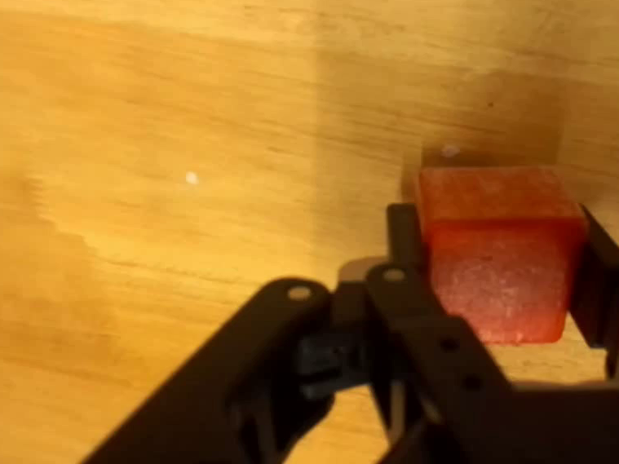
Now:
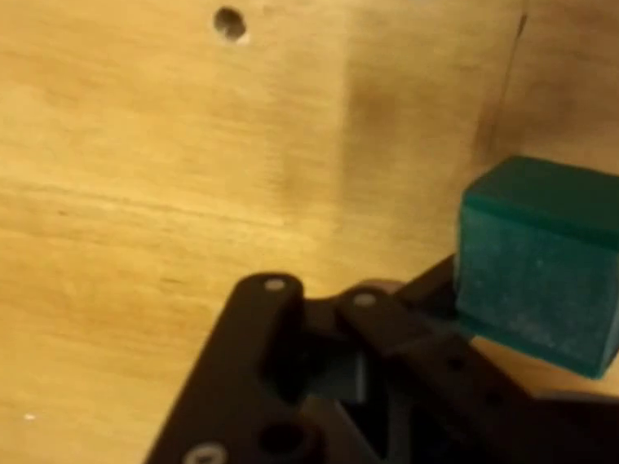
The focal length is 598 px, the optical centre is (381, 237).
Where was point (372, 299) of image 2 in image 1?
on the gripper
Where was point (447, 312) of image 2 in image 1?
moved
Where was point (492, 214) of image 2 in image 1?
moved
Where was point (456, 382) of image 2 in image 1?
on the gripper
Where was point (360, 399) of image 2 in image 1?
moved
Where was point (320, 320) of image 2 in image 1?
on the gripper
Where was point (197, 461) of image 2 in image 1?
on the gripper
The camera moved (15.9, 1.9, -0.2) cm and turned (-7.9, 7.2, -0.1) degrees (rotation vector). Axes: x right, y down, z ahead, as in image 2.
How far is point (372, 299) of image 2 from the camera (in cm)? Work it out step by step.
In image 1: it moves with the camera, so can't triangulate
Depth by eye ~ 12.3 cm
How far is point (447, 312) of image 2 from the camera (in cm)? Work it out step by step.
In image 1: it moved, so can't triangulate
Depth by eye ~ 14.1 cm
